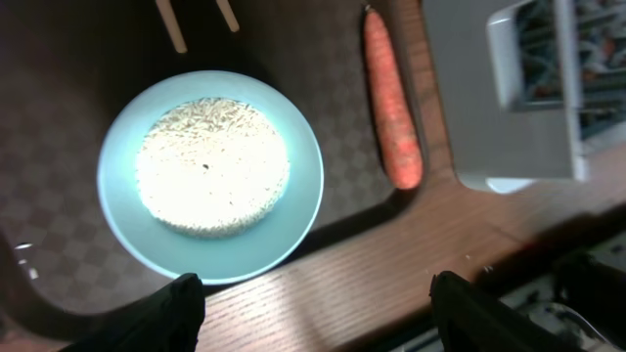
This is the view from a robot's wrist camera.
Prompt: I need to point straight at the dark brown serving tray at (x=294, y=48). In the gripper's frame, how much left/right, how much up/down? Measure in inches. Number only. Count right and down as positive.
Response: -0.6, -2.2

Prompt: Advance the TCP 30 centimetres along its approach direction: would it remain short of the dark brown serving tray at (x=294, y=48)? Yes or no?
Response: No.

